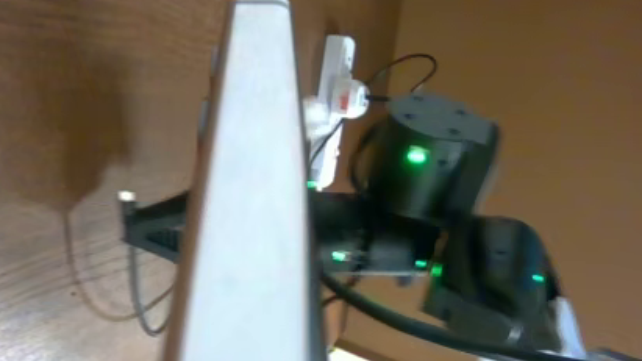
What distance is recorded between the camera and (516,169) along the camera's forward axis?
3.226 ft

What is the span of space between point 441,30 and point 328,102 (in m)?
0.438

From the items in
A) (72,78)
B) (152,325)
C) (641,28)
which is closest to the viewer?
(72,78)

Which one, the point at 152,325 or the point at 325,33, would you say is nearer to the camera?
the point at 152,325

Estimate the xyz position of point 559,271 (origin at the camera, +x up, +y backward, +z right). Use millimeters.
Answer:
(-165, -970, 429)

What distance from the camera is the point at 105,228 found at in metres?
0.347

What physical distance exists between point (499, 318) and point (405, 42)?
818 millimetres

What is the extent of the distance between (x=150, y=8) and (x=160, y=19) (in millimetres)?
13

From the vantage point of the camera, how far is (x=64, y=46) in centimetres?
28.3

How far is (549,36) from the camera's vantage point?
3.129 ft

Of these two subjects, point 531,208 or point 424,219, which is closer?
point 424,219

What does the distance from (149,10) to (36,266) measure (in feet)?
0.621

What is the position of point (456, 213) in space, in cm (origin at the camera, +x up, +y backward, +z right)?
(-2.0, -32.0, 8.1)

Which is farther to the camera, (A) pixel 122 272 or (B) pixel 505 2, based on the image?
(B) pixel 505 2

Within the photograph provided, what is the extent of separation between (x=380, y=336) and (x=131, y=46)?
0.941 metres

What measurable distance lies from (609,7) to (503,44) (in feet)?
0.561

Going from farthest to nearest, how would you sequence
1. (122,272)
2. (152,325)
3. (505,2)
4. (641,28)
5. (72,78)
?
1. (505,2)
2. (641,28)
3. (152,325)
4. (122,272)
5. (72,78)

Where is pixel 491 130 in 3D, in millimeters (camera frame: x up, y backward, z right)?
(29, -306, 97)

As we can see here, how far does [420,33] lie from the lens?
103.0 cm

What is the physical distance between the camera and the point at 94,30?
0.303 metres

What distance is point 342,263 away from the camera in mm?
335

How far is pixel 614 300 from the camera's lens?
94.1 cm

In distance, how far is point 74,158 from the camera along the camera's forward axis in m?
0.308
